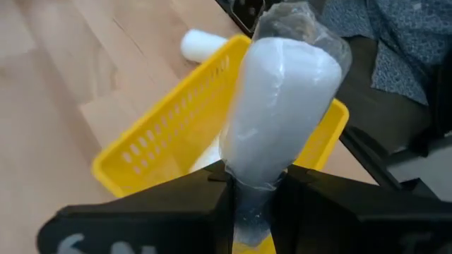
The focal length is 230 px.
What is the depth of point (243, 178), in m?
0.079
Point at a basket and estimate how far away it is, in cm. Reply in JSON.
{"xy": [151, 156], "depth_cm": 16.9}
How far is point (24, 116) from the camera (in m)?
0.185
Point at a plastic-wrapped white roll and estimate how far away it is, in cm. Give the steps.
Location: (201, 43)
Edge pixels: (198, 62), (206, 32)
Span in pixels = √((206 − 198)² + (62 − 32)²) = 31 px
True span ≈ 3.0 cm
Distance from the camera = focal length × true span / span in pixels = 230 × 3.0 / 31 = 22.3 cm
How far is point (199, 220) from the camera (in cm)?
3.6
